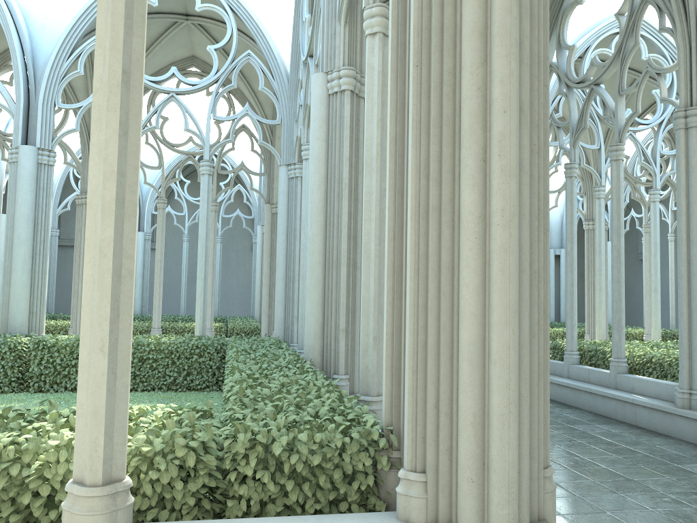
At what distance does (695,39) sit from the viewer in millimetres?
7605

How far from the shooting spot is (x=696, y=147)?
24.5ft

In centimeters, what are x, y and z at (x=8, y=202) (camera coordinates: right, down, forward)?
(-580, -100, 1029)

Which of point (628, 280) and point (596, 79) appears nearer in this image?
point (596, 79)

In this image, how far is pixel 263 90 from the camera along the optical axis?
11212 mm

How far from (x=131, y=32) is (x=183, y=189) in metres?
26.1

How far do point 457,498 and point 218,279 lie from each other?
2174cm

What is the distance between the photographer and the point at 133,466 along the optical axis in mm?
2834

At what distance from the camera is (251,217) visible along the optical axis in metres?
24.1

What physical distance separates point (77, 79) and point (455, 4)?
13.8 m

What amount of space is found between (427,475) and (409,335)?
62cm

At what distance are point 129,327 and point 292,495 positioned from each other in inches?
45.7

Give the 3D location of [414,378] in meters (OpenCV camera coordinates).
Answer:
(0.30, 0.53, 2.74)

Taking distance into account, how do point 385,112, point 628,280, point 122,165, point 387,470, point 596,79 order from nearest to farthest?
1. point 122,165
2. point 387,470
3. point 385,112
4. point 596,79
5. point 628,280

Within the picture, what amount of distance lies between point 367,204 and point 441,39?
90.3 inches

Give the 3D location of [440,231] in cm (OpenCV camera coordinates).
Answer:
(42, -14, 274)

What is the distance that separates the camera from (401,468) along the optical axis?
109 inches

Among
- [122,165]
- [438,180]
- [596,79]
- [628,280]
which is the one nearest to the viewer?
[122,165]

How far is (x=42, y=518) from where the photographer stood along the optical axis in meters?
2.72

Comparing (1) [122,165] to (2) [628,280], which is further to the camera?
(2) [628,280]

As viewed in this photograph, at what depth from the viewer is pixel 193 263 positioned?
2759cm

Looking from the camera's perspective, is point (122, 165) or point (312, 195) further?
point (312, 195)

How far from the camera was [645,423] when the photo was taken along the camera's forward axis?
7.88 metres
